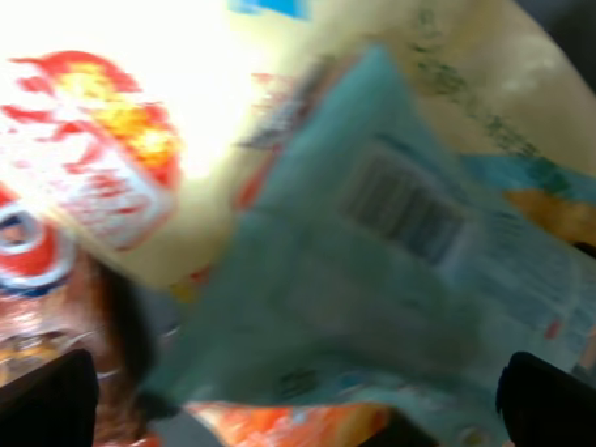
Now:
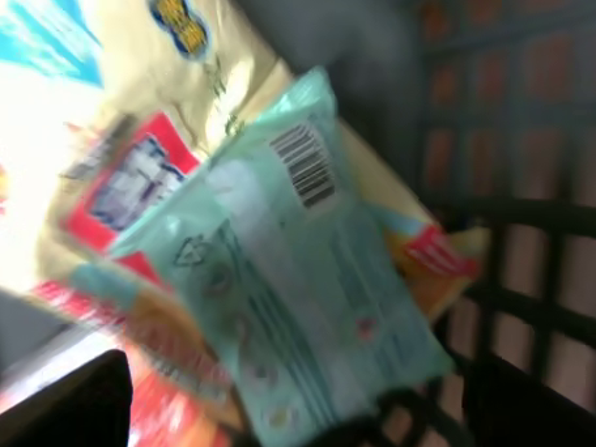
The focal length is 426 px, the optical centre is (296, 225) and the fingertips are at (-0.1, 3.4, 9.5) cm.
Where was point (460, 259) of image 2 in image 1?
out of view
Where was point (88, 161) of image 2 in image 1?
[275, 125]
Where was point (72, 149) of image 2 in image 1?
[257, 109]
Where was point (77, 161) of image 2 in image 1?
[262, 125]
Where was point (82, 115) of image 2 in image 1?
[273, 60]
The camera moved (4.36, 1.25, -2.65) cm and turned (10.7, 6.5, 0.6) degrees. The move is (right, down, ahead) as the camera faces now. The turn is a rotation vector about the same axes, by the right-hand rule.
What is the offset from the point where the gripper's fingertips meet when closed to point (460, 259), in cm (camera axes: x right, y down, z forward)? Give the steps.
Same point in image 1: out of view, so can't triangulate
Estimated depth ≈ 16.4 cm
Right of the camera = (x − centre x) × depth ÷ focal length = (460 − 296) × 16.4 ÷ 426 = 6.3 cm
Down from the camera = (y − centre y) × depth ÷ focal length = (259 − 225) × 16.4 ÷ 426 = 1.3 cm
From the fingertips = (right, down, depth) − fingertips = (6.3, 1.3, 16.4) − (-0.1, 3.4, 9.5) = (6.4, -2.1, 6.9) cm
Between the fingers? no
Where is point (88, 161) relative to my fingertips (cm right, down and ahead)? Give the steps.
Same point in image 1: (275, 125)
Lens distortion: small
Corrected for the turn = (275, 125) rotated by (-10.7, -6.5, -0.6) degrees = (226, 206)
Parallax in x = 226 − 88 = 138 px
Pixels from centre = 226 − 296 = -70 px
Depth = (focal length × move right − pixels from centre × move ahead) ÷ parallax = (426 × 4.36 − (-70) × (-2.65)) ÷ 138 = (1857.36 − 185.5) ÷ 138 = 1671.86 ÷ 138 = 12.1 cm
Right of the camera = (x − centre x) × depth ÷ focal length = (88 − 296) × 12.1 ÷ 426 = -5.9 cm
Down from the camera = (y − centre y) × depth ÷ focal length = (161 − 225) × 12.1 ÷ 426 = -1.8 cm
From the fingertips = (right, down, depth) − fingertips = (-5.9, -1.8, 12.1) − (-0.1, 3.4, 9.5) = (-5.8, -5.2, 2.6) cm
Between the fingers? no
